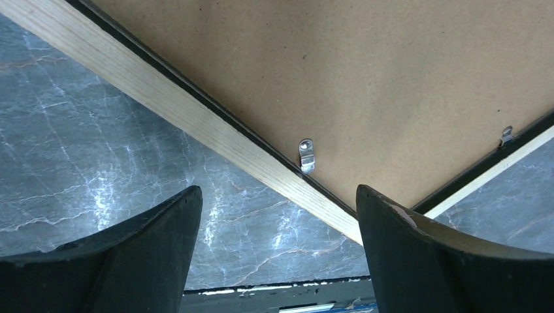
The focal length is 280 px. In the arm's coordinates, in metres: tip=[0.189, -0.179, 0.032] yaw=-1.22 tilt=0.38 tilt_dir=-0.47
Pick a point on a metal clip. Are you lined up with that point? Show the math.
Metal clip: at (306, 156)
Where the gripper would land: (275, 187)
Offset right in the image: about 0.021 m
Offset up in the image: about 0.009 m
Image right, in the arm's axes = (cos(yaw), sin(yaw)) = (cos(-1.22), sin(-1.22)) = (0.344, -0.939)
Image up, in the arm's axes = (-sin(yaw), cos(yaw)) = (0.939, 0.344)
Move = offset right * image right + offset up * image up = 0.021 * (0.344, -0.939) + 0.009 * (0.939, 0.344) = (0.016, -0.017) m
New position = tip + move = (0.189, -0.179) + (0.016, -0.017) = (0.205, -0.196) m
Distance to move = sqrt(0.016^2 + (-0.017)^2) = 0.023 m
Lined up (within 0.02 m)? 0.023 >= 0.02, so no
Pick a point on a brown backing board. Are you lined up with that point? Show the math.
Brown backing board: at (366, 72)
Where the gripper would land: (275, 187)
Offset right in the image: about 0.051 m
Offset up in the image: about 0.055 m
Image right, in the arm's axes = (cos(yaw), sin(yaw)) = (cos(-1.22), sin(-1.22)) = (0.344, -0.939)
Image up, in the arm's axes = (-sin(yaw), cos(yaw)) = (0.939, 0.344)
Move = offset right * image right + offset up * image up = 0.051 * (0.344, -0.939) + 0.055 * (0.939, 0.344) = (0.069, -0.029) m
New position = tip + move = (0.189, -0.179) + (0.069, -0.029) = (0.258, -0.208) m
Distance to move = sqrt(0.069^2 + (-0.029)^2) = 0.075 m
Lined up (within 0.02 m)? 0.075 >= 0.02, so no
